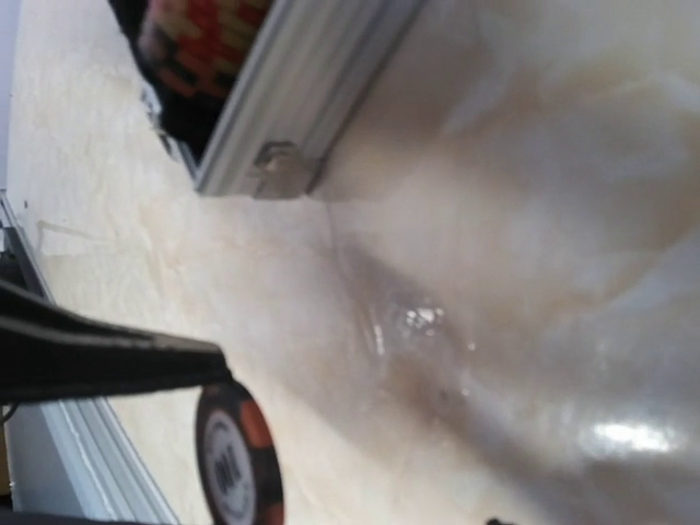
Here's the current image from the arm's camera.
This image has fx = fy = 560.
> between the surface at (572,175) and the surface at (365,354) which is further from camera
the surface at (365,354)
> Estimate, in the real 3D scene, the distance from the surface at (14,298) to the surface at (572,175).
11.9 centimeters
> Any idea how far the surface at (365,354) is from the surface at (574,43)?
8.7 centimeters
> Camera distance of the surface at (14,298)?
11.5 centimeters
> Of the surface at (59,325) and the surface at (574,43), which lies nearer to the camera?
the surface at (574,43)
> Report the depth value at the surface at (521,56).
10.2 centimeters
